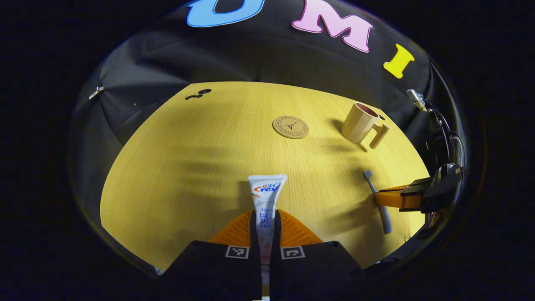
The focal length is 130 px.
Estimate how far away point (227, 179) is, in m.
0.196
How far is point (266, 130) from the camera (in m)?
0.286
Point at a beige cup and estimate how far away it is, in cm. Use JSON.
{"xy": [359, 123], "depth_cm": 25.3}
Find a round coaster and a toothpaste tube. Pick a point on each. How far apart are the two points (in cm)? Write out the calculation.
Round coaster: at (290, 126), depth: about 29.9 cm
Toothpaste tube: at (266, 184), depth: about 14.0 cm
Difference across the image: about 12.1 cm
Depth difference = 29.9 - 14.0 = 15.9 cm
Straight-line distance = sqrt(difference across the image^2 + depth difference^2) = sqrt(12.1^2 + 15.9^2) = 20.0 cm
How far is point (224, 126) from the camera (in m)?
0.282
